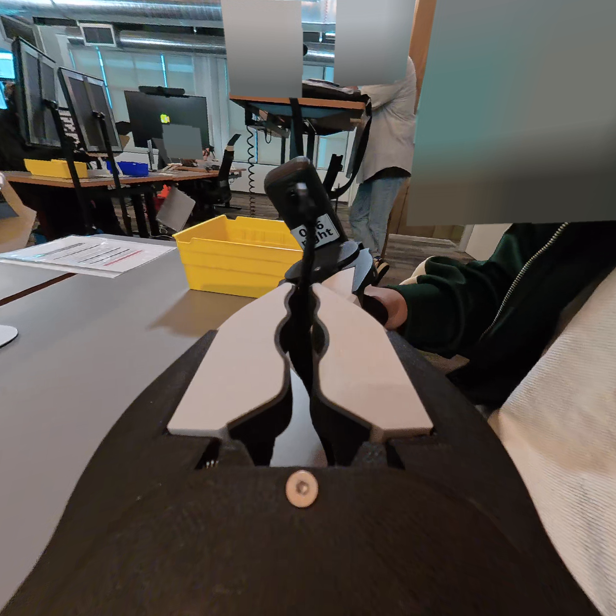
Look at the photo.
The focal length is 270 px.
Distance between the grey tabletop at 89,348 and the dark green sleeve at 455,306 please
about 46.0 cm
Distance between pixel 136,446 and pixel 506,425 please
about 30.0 cm
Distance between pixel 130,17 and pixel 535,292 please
about 669.9 cm
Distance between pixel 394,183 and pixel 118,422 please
about 205.0 cm
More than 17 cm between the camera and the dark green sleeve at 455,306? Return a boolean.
true
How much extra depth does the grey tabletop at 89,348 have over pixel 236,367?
about 25.8 cm
